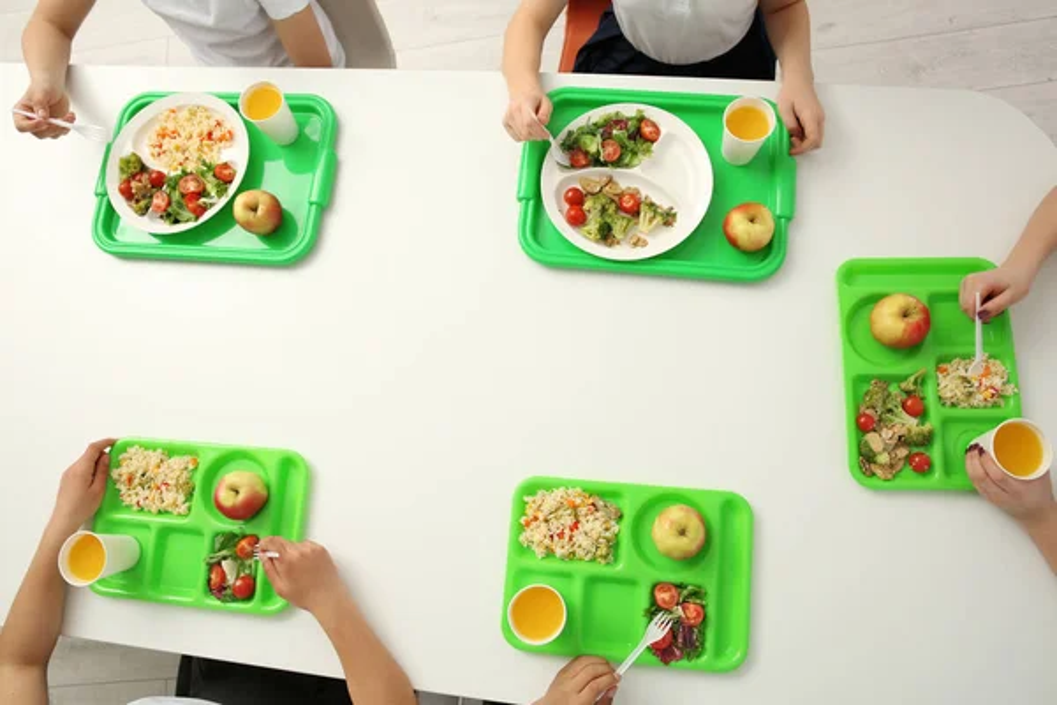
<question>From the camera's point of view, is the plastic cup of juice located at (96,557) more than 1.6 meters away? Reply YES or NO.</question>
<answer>NO</answer>
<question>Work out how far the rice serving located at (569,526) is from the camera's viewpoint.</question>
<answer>approx. 1.24 meters</answer>
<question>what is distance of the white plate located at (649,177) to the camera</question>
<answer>approx. 1.35 meters</answer>
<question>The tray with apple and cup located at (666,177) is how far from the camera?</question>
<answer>approx. 1.35 meters</answer>
